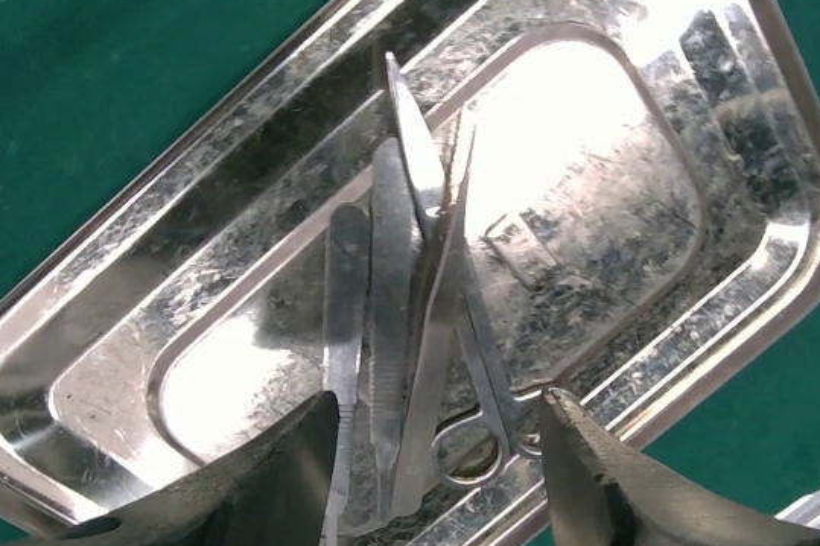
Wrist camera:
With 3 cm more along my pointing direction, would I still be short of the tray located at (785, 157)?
yes
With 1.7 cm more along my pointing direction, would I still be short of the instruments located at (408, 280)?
yes
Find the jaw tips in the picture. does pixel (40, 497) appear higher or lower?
Pixel (40, 497) is lower in the picture.
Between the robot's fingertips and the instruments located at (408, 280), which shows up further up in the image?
In the image, the instruments located at (408, 280) appears further up.
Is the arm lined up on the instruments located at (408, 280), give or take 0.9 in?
yes
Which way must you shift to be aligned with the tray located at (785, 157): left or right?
Right, judging by the image.
